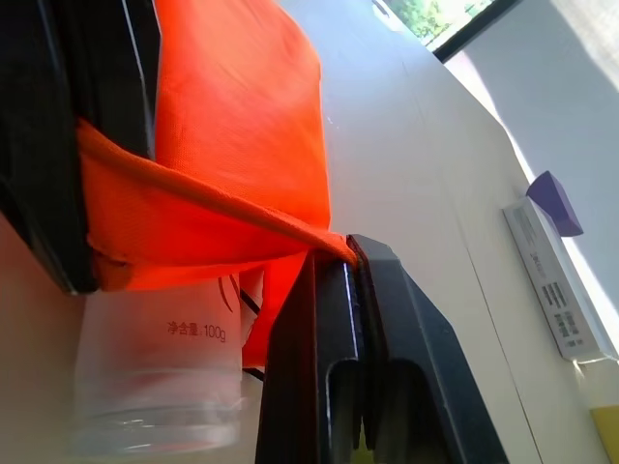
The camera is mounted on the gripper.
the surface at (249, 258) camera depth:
3 in
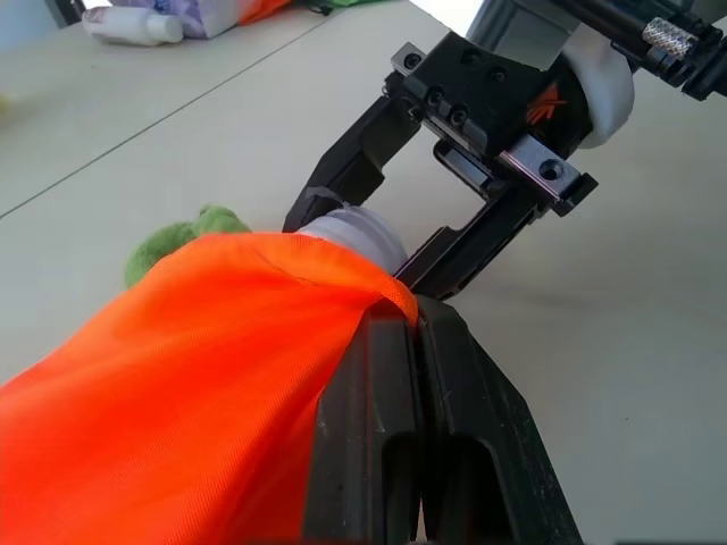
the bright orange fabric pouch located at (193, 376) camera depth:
4 in
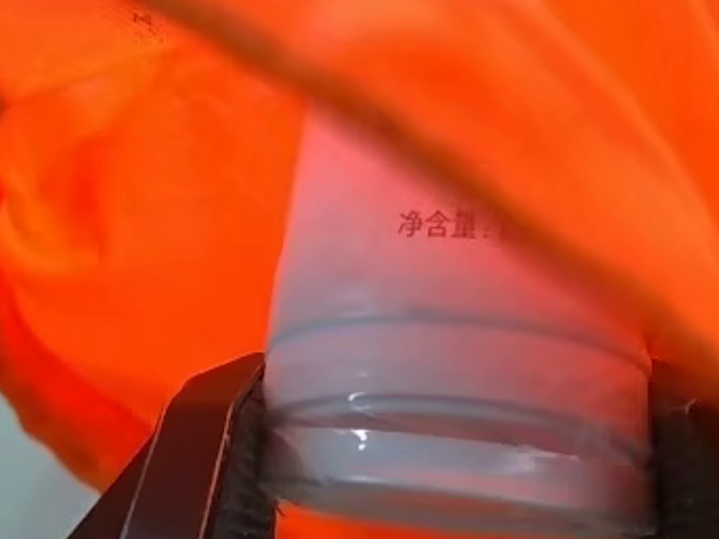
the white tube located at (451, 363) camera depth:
3 in
